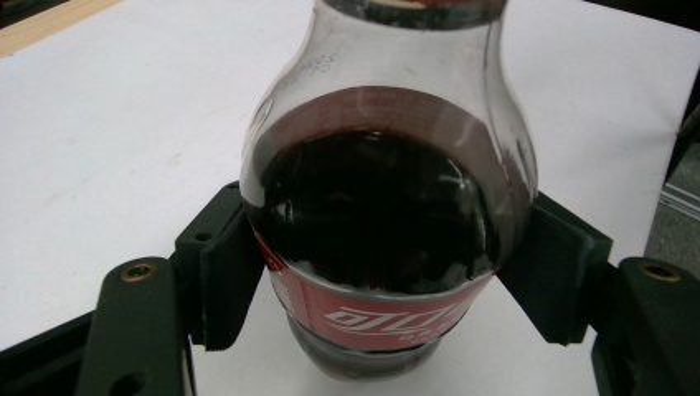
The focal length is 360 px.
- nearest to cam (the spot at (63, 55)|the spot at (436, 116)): the spot at (436, 116)
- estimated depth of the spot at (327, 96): 7.1 centimeters
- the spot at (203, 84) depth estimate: 29.0 centimeters
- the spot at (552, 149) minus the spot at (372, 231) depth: 18.2 centimeters
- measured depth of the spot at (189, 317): 7.4 centimeters
